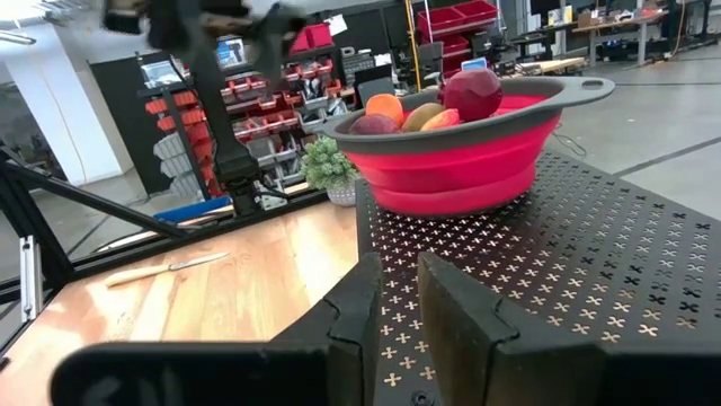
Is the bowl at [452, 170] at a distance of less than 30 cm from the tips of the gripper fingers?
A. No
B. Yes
B

